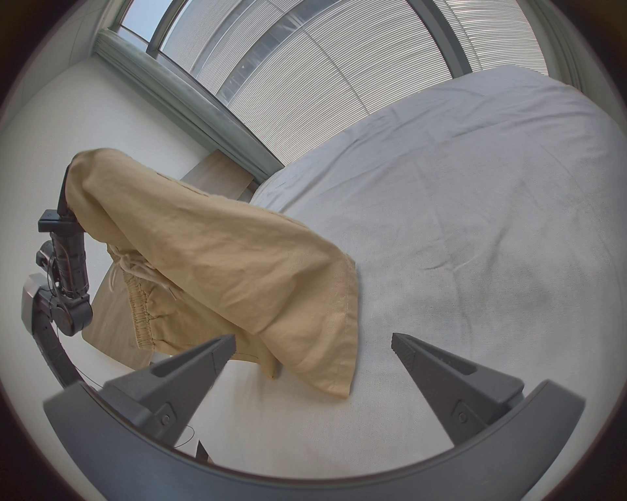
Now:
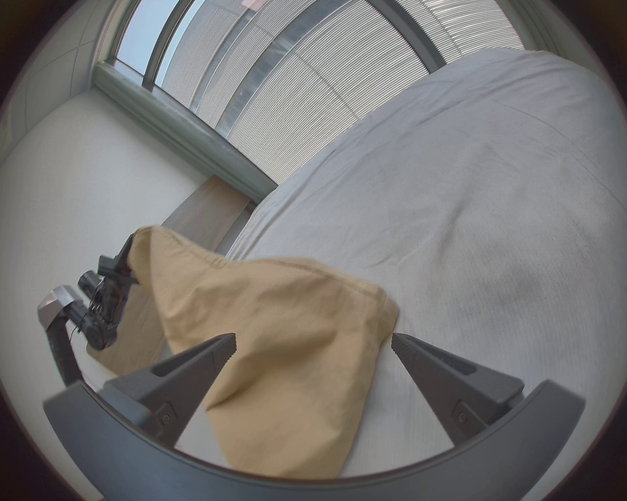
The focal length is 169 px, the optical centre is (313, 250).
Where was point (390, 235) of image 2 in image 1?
[444, 244]
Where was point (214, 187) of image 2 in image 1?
[216, 162]
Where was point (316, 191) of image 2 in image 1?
[344, 182]
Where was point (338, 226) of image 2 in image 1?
[384, 225]
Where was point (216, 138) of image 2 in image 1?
[222, 111]
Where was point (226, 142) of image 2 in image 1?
[232, 115]
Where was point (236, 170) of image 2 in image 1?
[242, 146]
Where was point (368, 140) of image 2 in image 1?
[400, 138]
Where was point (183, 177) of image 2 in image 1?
[184, 150]
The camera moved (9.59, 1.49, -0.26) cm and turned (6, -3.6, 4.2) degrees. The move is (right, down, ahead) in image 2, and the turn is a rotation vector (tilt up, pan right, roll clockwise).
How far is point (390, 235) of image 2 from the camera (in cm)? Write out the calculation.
Match in image 1: (444, 244)
Lens distortion: too large to triangulate
Depth ≈ 17.9 cm
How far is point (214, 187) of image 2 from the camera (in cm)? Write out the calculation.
Match in image 1: (216, 162)
Lens distortion: too large to triangulate
Depth ≈ 120.0 cm
